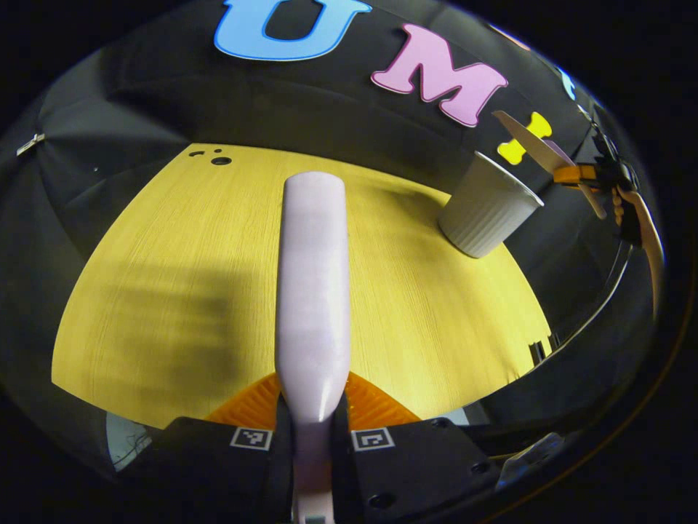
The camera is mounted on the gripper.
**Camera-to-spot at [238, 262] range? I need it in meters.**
0.302 meters

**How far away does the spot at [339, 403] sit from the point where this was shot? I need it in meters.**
0.098 meters

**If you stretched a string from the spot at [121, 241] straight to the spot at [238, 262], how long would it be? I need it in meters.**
0.216 meters

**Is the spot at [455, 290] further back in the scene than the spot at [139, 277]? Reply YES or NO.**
YES

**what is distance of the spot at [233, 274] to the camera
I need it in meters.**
0.287 meters

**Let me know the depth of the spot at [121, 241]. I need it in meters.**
0.235 meters

